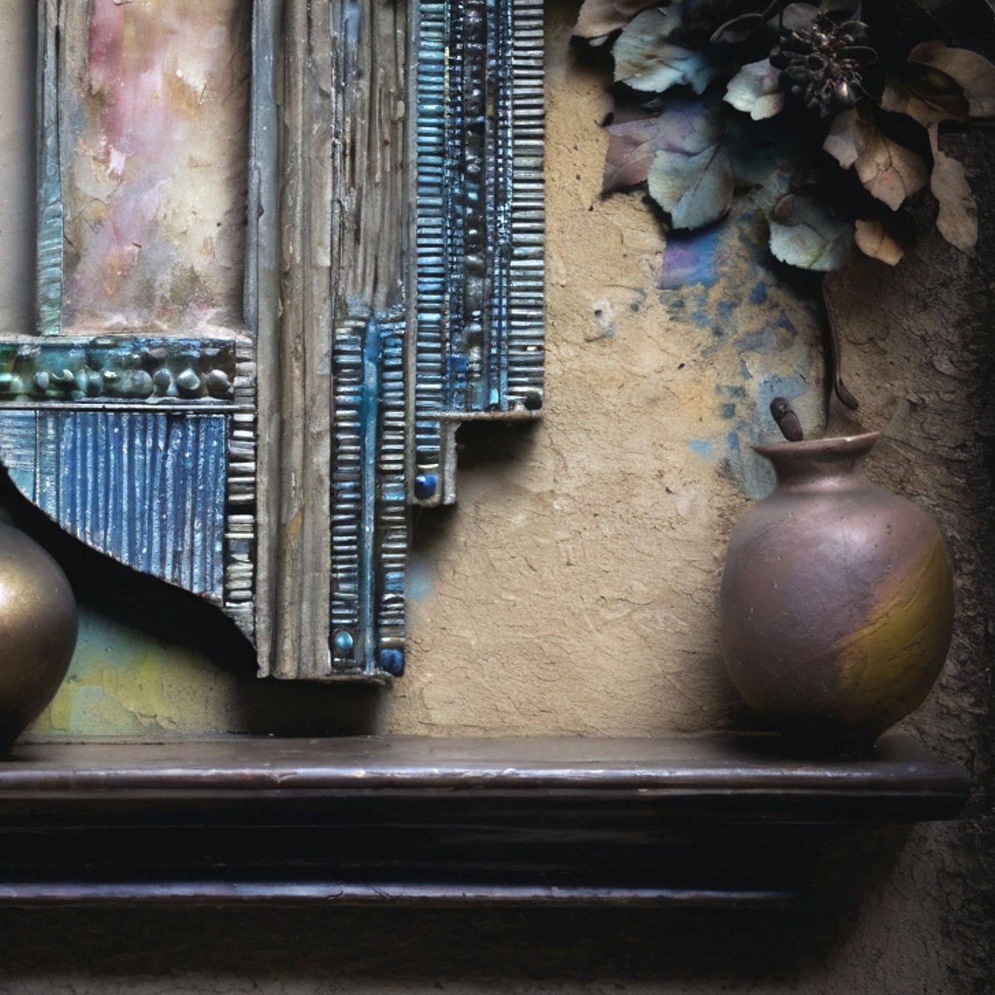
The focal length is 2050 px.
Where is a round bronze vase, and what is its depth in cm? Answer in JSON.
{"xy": [835, 598], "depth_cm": 115.6}
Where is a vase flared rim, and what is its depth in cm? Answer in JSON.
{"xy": [821, 445], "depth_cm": 119.0}
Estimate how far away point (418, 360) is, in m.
1.250
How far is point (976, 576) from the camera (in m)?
1.268
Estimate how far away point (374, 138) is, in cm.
124.8
